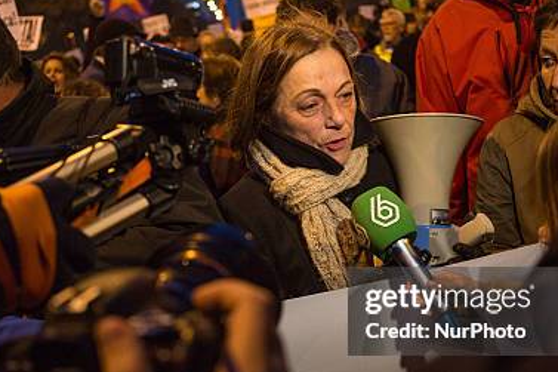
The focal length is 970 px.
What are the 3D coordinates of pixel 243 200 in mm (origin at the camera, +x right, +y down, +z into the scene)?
(-120, 50, 3272)

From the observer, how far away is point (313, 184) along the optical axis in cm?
324

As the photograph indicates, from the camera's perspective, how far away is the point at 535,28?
4098 mm

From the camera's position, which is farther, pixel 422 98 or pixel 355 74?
pixel 422 98

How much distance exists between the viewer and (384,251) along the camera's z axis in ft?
7.04

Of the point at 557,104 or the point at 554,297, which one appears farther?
the point at 557,104

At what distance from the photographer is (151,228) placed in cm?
286

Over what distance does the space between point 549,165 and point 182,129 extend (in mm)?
736

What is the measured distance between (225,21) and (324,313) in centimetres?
1456

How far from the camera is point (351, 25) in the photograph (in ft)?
36.4

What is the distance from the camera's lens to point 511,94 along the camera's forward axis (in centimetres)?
450

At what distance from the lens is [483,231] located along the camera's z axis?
2.88 m

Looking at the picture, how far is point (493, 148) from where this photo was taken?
12.2 feet

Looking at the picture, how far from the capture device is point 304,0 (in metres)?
5.70

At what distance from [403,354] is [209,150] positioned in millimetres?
569

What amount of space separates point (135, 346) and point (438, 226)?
191 cm

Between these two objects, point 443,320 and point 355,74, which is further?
point 355,74

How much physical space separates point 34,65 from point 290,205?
4.05ft

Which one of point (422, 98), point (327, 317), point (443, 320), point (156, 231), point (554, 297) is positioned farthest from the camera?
point (422, 98)

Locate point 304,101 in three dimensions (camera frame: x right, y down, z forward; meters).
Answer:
(0.09, -0.29, 3.39)

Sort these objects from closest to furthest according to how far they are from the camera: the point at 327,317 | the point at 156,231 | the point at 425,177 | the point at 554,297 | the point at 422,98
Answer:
the point at 554,297 < the point at 327,317 < the point at 156,231 < the point at 425,177 < the point at 422,98

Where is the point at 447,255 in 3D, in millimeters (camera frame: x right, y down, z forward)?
(485, 200, 2795)

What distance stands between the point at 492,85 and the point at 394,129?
1.23 metres
